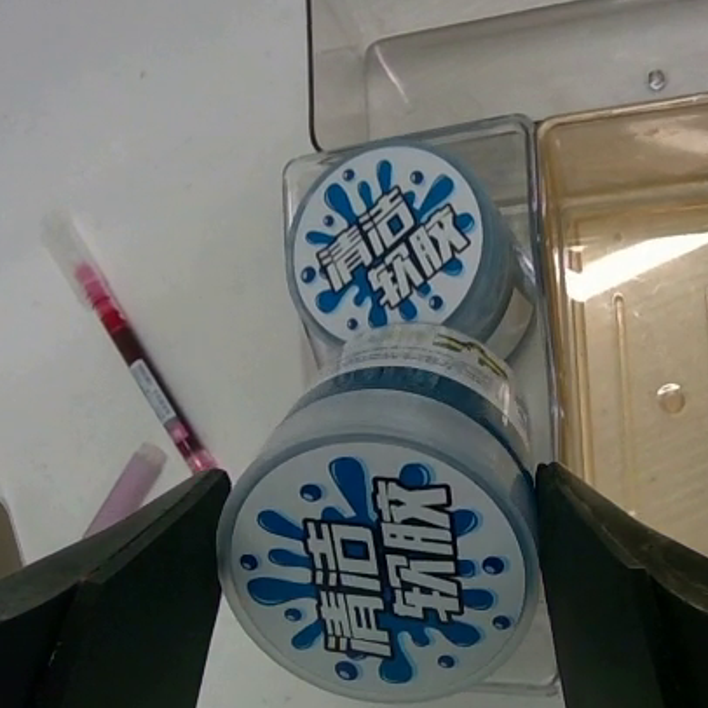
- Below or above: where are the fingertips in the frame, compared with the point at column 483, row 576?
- Above.
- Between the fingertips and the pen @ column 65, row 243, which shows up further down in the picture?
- The fingertips.
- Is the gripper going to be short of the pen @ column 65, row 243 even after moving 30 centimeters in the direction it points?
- No.
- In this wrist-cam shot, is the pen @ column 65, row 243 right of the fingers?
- No.
